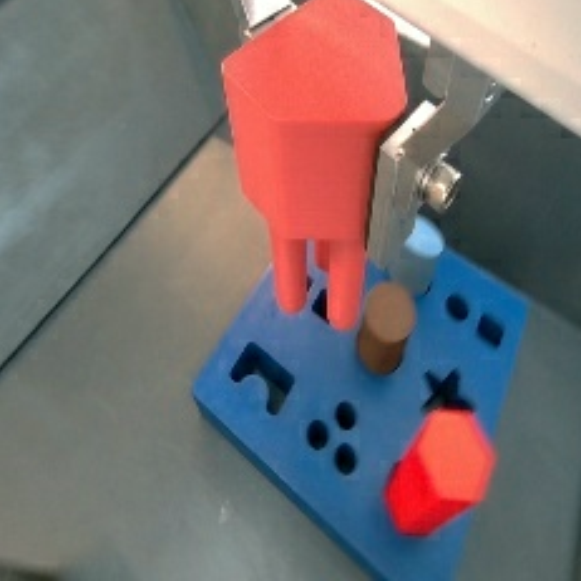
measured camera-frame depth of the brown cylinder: 0.314 meters
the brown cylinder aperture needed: 0.036 meters
